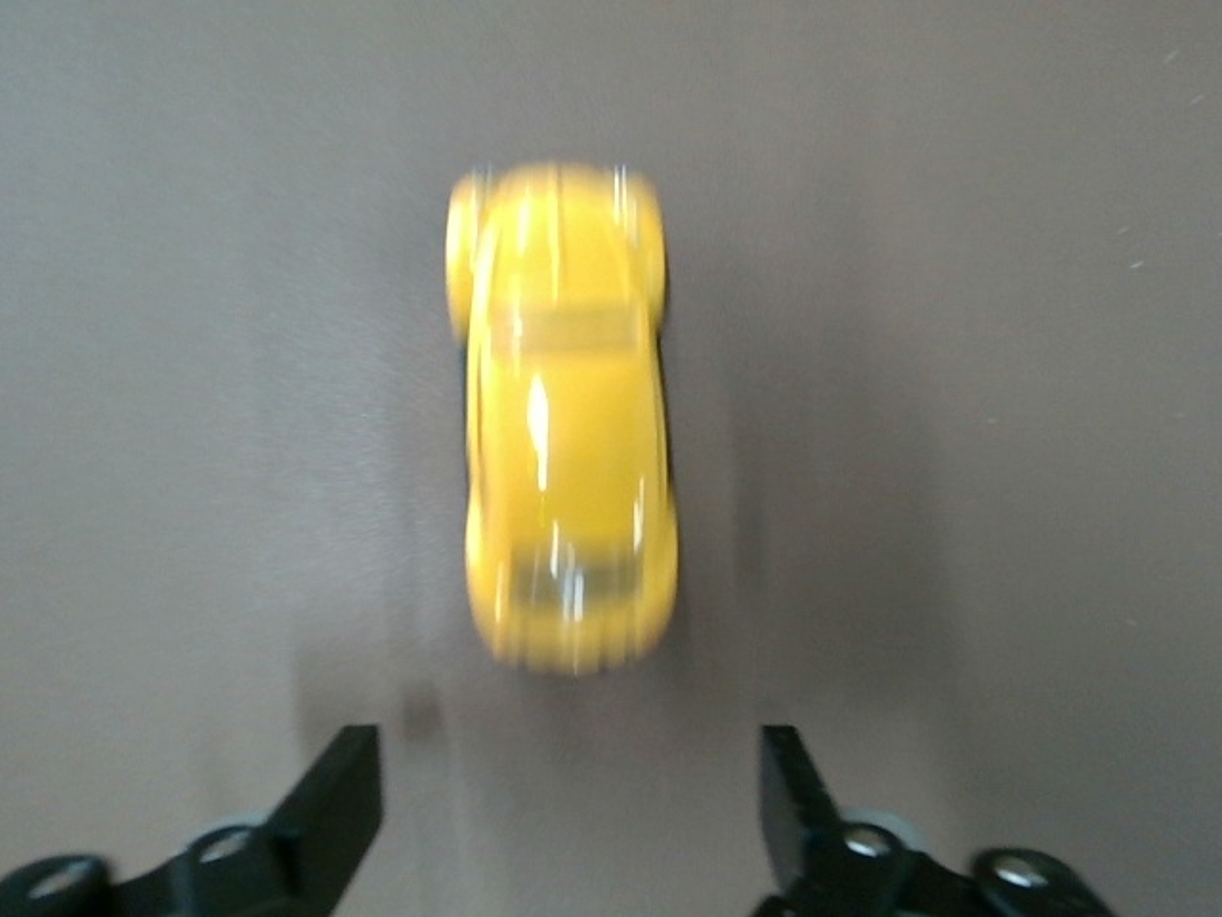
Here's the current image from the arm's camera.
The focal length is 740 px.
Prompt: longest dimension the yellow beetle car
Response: 0.122 metres

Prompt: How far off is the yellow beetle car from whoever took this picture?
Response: 0.136 metres

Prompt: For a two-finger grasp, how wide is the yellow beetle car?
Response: 0.037 metres

